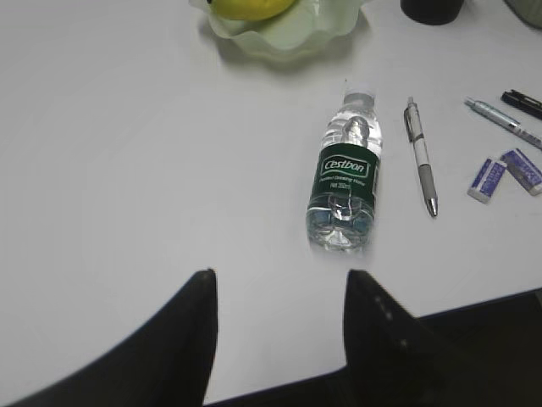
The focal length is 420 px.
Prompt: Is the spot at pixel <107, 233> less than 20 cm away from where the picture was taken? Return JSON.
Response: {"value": false}

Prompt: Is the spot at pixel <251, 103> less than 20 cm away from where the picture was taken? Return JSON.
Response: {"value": false}

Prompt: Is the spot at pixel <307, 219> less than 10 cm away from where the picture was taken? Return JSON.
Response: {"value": false}

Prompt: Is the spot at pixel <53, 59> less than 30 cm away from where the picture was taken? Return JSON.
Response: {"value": false}

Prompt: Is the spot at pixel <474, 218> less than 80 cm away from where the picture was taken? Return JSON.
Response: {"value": true}

